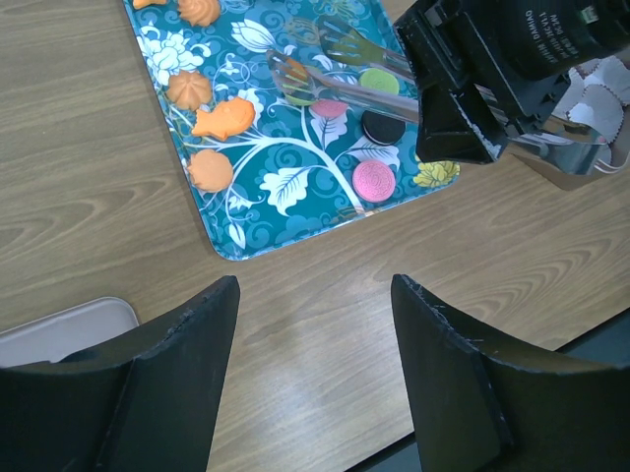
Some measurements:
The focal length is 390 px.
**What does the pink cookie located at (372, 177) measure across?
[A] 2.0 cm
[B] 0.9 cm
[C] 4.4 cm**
C

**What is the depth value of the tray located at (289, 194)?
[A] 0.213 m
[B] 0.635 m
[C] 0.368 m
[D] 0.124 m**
C

